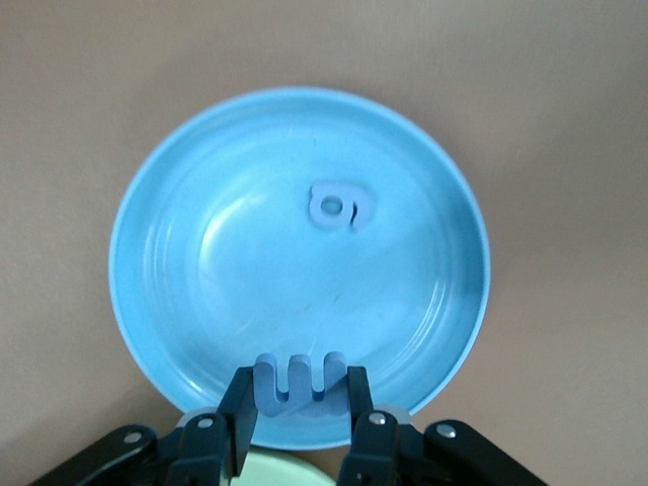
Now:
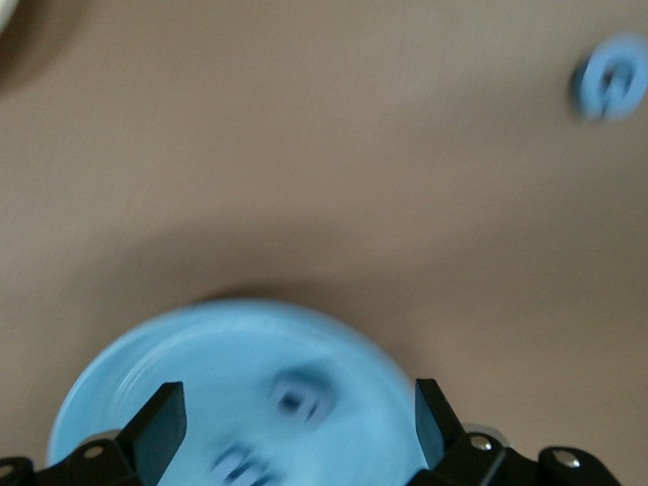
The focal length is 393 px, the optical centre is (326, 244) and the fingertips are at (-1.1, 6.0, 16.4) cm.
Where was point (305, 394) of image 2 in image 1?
[343, 197]
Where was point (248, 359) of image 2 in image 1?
[281, 173]
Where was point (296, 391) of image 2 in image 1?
[333, 195]
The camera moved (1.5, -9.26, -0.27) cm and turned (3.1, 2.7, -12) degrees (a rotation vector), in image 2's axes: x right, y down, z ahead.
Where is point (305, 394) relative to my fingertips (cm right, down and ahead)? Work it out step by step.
Match in image 1: (343, 197)
Lens distortion: small
Without the rotation = (343, 197) rotated by (-3.1, -2.7, 12) degrees = (332, 221)
Parallax in y = 221 - 394 = -173 px
Pixels from centre = 221 - 244 = -23 px
Depth = (focal length * move down - pixels from centre * move ahead) / parallax = (393 * (-9.26) - (-23) * (-0.27)) / (-173) = (-3639.18 - 6.21) / (-173) = -3645.39 / (-173) = 21.1 cm
Right of the camera = (x - centre x) * depth / focal length = (305 - 326) * 21.1 / 393 = -1.1 cm
Down from the camera = (y - centre y) * depth / focal length = (394 - 244) * 21.1 / 393 = 8.1 cm
From the fingertips = (right, down, depth) - fingertips = (-1.1, 8.1, 21.1) - (-1.1, 6.0, 16.4) = (0.0, 2.1, 4.7) cm
Would closing now pinch that exact spot? no
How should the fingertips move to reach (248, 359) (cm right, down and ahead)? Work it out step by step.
Match in image 1: (281, 173)
Lens distortion: small
Without the rotation = (281, 173) rotated by (-3.1, -2.7, 12) degrees = (276, 185)
Parallax in y = 185 - 359 = -174 px
Pixels from centre = 185 - 244 = -59 px
Depth = (focal length * move down - pixels from centre * move ahead) / parallax = (393 * (-9.26) - (-59) * (-0.27)) / (-174) = (-3639.18 - 15.93) / (-174) = -3655.11 / (-174) = 21.0 cm
Right of the camera = (x - centre x) * depth / focal length = (248 - 326) * 21.0 / 393 = -4.2 cm
Down from the camera = (y - centre y) * depth / focal length = (359 - 244) * 21.0 / 393 = 6.1 cm
From the fingertips = (right, down, depth) - fingertips = (-4.2, 6.1, 21.0) - (-1.1, 6.0, 16.4) = (-3.1, 0.1, 4.6) cm
Would closing now pinch that exact spot? no
